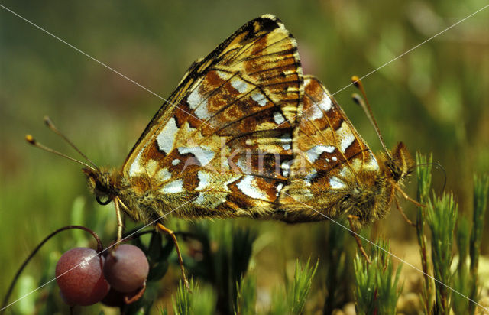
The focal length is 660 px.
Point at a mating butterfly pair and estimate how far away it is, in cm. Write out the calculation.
Position in the image: (253, 143)
Endpoints: (30, 140), (403, 146)
Apparent size = √((403 − 30)² + (146 − 140)²) = 373 px
Physical size ≈ 3.7 cm
Distance from the camera = focal length × physical size / apparent size = 660 × 3.7 / 373 = 6.5 cm
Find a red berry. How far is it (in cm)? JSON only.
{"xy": [81, 277], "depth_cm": 5.1}
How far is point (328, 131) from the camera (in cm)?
6.5
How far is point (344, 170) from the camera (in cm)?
6.3
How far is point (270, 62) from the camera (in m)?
0.065
